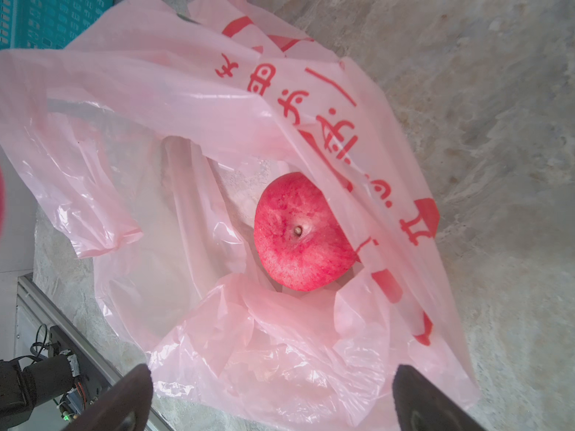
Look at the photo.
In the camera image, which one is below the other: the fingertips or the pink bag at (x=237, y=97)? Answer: In the camera image, the fingertips are below the pink bag at (x=237, y=97).
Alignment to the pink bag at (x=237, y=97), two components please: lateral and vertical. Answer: 17 millimeters left and 89 millimeters up.
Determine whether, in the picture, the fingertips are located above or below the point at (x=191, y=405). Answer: In the picture, the fingertips are above the point at (x=191, y=405).
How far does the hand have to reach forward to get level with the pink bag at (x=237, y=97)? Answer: That'd be 62 millimeters.
